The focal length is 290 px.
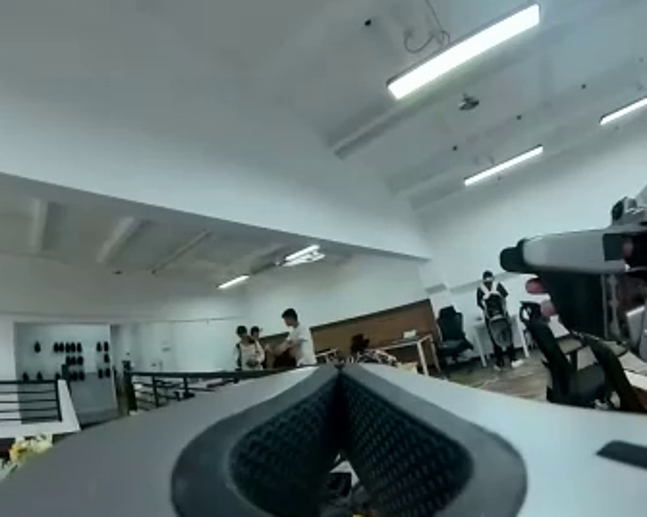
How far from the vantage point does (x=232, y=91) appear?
2.389 meters

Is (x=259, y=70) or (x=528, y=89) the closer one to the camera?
(x=259, y=70)

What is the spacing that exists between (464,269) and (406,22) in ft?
14.699

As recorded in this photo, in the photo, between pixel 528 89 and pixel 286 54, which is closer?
pixel 286 54

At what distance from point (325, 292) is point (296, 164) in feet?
14.201

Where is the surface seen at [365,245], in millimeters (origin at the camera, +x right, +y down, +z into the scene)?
(523, -151, 3553)

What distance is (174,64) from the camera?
1896mm

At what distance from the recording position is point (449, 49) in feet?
5.384

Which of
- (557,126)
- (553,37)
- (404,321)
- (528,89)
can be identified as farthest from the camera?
(404,321)

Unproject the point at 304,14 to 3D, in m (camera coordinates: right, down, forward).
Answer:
(-0.170, -2.045, 1.952)

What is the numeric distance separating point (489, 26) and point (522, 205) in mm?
4208

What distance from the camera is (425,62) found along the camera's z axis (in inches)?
68.54

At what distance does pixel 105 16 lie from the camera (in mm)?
1417

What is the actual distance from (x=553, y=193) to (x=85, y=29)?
21.824ft

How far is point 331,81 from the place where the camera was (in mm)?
2749

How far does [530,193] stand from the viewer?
4652 millimetres

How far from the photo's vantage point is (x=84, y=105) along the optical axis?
1.286m

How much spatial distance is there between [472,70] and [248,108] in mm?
2436

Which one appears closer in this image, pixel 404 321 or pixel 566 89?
pixel 566 89

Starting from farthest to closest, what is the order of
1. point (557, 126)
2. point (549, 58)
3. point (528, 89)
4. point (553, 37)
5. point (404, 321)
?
point (404, 321) → point (557, 126) → point (528, 89) → point (549, 58) → point (553, 37)

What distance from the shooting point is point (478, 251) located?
520.3 centimetres

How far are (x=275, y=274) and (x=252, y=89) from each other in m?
4.888

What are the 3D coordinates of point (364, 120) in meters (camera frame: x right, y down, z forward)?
(0.522, -1.769, 3.451)
